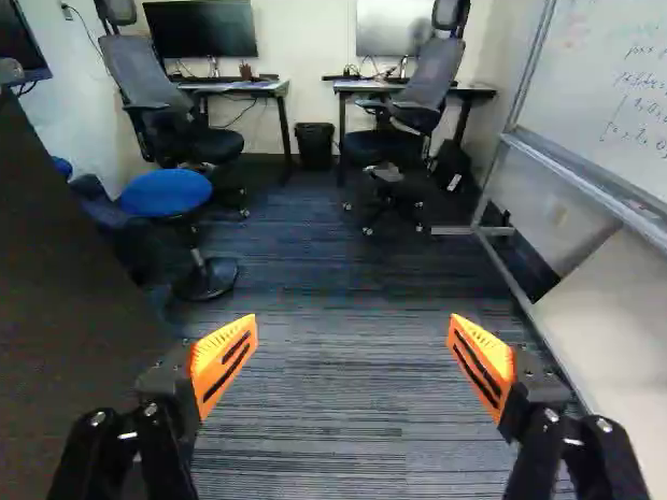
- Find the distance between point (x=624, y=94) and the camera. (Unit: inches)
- Depth: 27.1 inches.
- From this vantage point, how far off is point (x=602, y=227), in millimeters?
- Close to 999 millimeters.
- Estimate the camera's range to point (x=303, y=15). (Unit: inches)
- Approximately 83.0 inches.
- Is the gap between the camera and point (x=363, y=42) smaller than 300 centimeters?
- yes
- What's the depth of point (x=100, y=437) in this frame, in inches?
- It's about 3.7 inches away.
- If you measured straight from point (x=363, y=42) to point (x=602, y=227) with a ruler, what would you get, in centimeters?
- The distance is about 210.6 centimeters.
